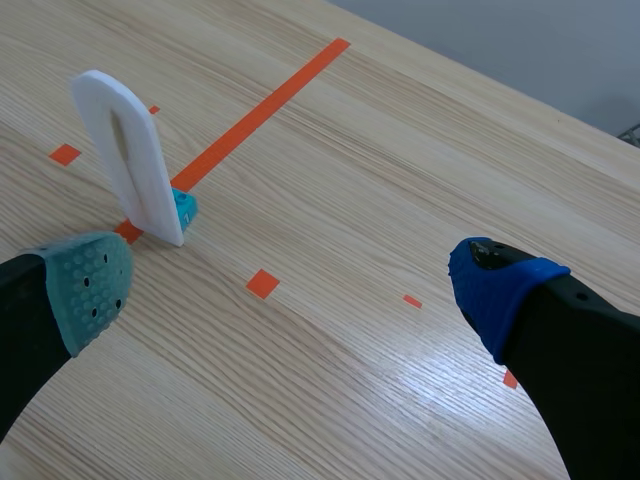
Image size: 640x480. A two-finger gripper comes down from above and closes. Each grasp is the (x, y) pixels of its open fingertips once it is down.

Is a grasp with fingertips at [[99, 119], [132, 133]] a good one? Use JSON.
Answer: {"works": false, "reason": "too_narrow"}

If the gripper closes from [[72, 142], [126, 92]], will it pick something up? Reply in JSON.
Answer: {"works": true}

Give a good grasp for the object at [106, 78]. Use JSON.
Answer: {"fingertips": [[55, 96], [184, 151]]}

